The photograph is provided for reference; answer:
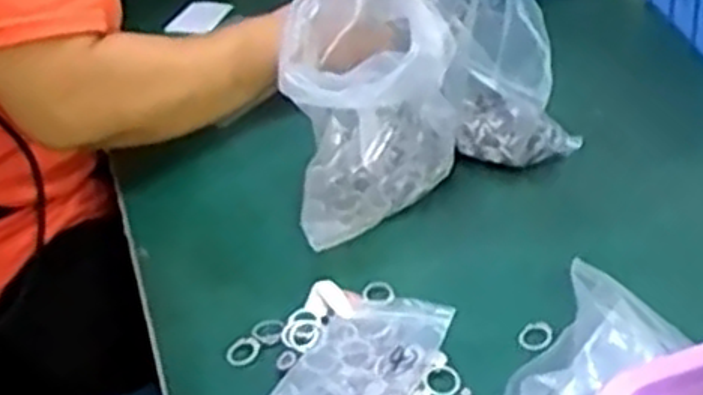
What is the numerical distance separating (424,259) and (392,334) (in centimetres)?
9.6

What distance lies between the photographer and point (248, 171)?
78.7cm

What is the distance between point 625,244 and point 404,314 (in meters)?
0.200

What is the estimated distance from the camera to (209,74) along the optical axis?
756 mm

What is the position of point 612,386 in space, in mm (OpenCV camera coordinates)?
(122, 89, 431)

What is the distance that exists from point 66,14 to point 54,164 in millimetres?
192

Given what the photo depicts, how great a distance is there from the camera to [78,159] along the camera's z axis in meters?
0.864

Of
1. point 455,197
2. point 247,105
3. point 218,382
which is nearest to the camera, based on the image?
point 218,382

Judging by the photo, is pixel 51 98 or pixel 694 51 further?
pixel 694 51

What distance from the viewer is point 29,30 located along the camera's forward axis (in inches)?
26.67

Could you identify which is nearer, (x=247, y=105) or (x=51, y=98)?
(x=51, y=98)

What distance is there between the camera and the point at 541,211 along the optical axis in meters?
0.698

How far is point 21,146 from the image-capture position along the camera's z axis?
2.652ft

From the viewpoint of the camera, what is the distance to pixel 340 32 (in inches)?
28.25

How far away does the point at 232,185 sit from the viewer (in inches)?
30.34

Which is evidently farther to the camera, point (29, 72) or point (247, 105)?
point (247, 105)

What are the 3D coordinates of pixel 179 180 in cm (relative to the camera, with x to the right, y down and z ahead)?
(-13.9, -1.4, 78.5)

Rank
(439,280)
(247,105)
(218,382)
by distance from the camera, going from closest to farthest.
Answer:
(218,382)
(439,280)
(247,105)

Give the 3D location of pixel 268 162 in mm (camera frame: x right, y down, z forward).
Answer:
(-68, -29, 789)

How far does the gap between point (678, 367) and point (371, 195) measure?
0.979 feet

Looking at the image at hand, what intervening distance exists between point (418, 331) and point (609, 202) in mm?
226

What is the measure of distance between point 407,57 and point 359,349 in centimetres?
18.5

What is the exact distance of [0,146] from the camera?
0.799 m
